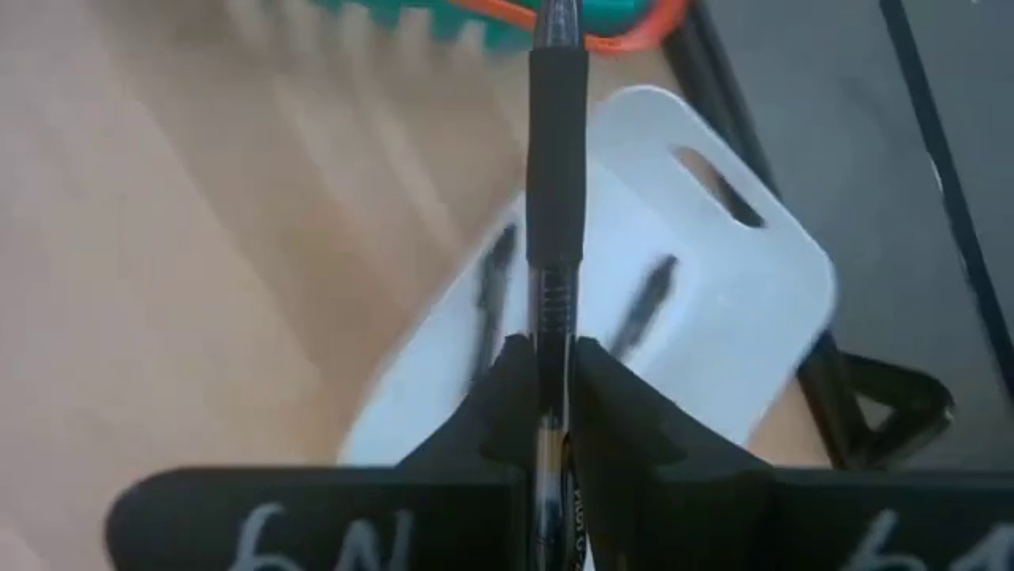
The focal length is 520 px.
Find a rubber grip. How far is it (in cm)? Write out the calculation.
Pixel: (558, 64)
Edge pixels: (554, 266), (559, 48)
Size in the image = √((559 - 554)² + (266 - 48)²) = 218 px
Physical size ≈ 3.7 cm
Distance = focal length · physical size / size in the image = 520 · 3.7 / 218 = 8.8 cm
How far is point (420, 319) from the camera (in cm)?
25.9
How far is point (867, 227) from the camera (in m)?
0.931
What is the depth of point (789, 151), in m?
0.861
